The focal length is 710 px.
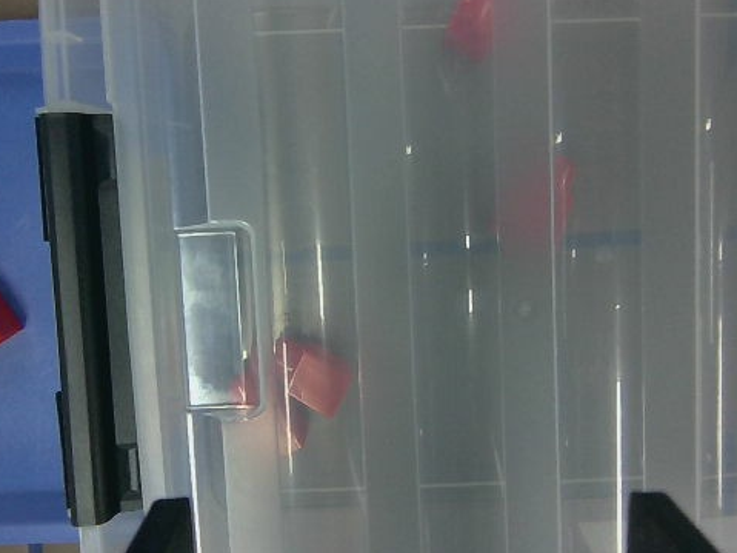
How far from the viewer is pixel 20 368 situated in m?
0.474

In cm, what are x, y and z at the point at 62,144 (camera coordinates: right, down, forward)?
(-12.4, -5.4, 28.5)

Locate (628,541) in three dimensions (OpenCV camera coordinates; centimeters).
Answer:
(5.3, 5.4, 14.9)

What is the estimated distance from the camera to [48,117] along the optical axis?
0.933ft

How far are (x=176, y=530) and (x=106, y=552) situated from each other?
20.8 cm

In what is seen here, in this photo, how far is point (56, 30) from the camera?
0.283 meters

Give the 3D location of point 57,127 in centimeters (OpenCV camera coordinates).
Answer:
(-12.6, -6.1, 28.5)

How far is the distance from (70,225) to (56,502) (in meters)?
0.268

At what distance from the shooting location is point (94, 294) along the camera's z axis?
0.975 feet

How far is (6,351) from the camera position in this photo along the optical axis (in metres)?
0.472

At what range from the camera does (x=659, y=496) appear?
144mm

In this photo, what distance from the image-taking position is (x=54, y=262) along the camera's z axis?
11.52 inches

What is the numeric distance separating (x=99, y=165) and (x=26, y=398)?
25.2 cm

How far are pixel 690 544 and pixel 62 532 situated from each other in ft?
1.436

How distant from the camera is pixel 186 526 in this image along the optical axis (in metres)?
0.142

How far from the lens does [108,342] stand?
0.303m
